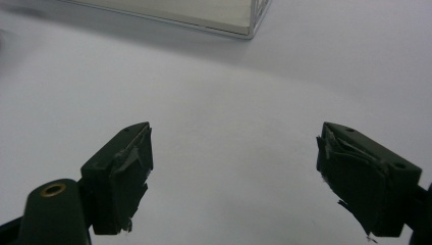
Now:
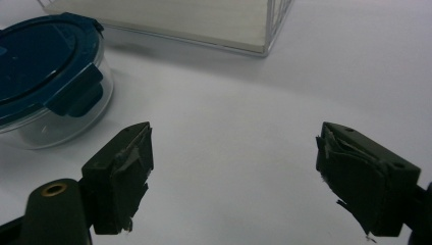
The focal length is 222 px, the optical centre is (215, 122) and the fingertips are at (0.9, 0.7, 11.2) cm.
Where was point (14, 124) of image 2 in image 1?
out of view
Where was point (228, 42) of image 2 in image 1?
[211, 22]
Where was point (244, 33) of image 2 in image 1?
[227, 13]
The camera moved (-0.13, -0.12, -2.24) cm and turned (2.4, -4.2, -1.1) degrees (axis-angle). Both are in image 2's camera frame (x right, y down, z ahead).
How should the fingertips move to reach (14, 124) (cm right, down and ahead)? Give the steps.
Same point in image 1: out of view, so can't triangulate
Depth ≈ 16.5 cm
Right of the camera ≈ -15.1 cm
Down from the camera ≈ 0.1 cm
From the fingertips = (right, down, depth) − fingertips = (-15.1, 0.1, 16.5) − (0.9, 0.7, 11.2) = (-16.0, -0.6, 5.3) cm
Between the fingers? no
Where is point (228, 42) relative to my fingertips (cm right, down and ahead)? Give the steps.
Same point in image 1: (211, 22)
Lens distortion: small
Without the rotation = (211, 22) rotated by (-2.4, 4.2, 1.1) degrees = (229, 33)
Parallax in y = 33 − 42 = -9 px, too small to triangulate
Depth ≈ 26.8 cm
Right of the camera = (x − centre x) × depth ÷ focal length = (228 − 215) × 26.8 ÷ 222 = 1.6 cm
Down from the camera = (y − centre y) × depth ÷ focal length = (42 − 122) × 26.8 ÷ 222 = -9.7 cm
From the fingertips = (right, down, depth) − fingertips = (1.6, -9.7, 26.8) − (0.9, 0.7, 11.2) = (0.7, -10.4, 15.6) cm
Between the fingers? no
